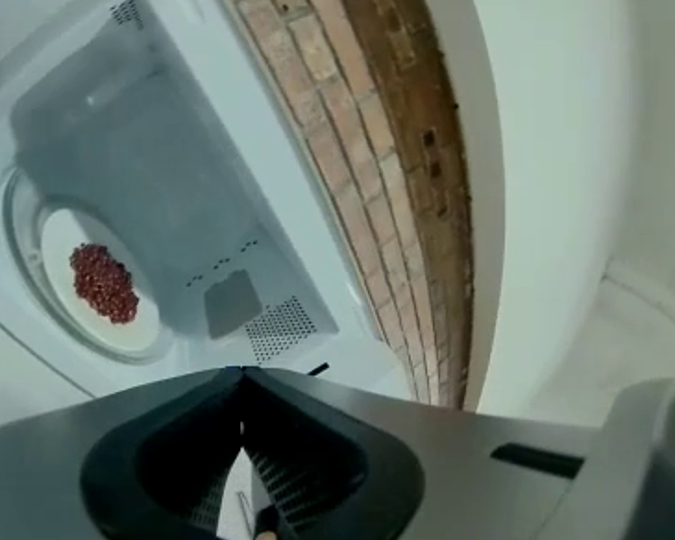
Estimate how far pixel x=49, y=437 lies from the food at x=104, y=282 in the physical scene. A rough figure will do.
9 in
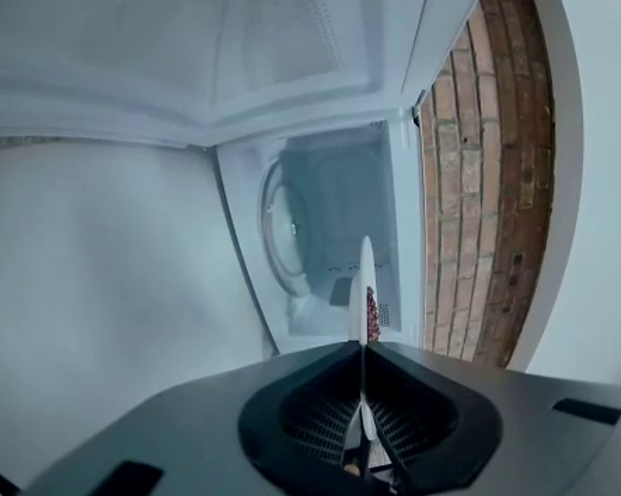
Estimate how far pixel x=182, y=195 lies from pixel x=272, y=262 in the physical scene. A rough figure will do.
5 in
